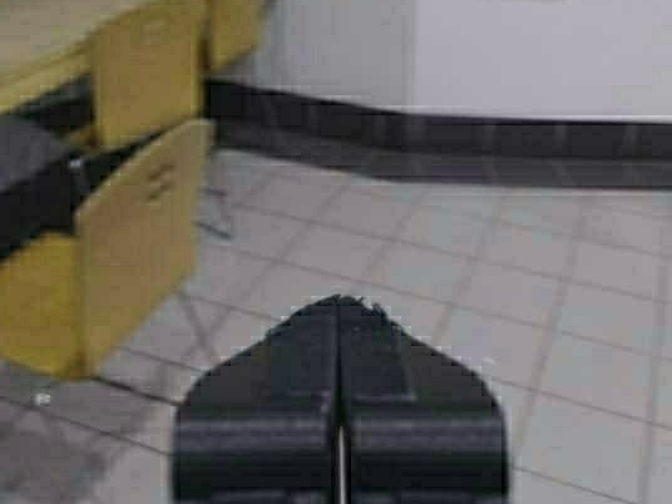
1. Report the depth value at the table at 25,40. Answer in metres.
Depth: 2.062 m.
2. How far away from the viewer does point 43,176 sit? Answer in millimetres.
I'd say 2514 mm.
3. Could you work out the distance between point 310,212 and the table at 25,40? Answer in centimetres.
roughly 105.6 cm
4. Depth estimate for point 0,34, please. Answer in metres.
Around 2.101 m.
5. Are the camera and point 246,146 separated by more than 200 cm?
yes
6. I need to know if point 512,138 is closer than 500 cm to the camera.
yes
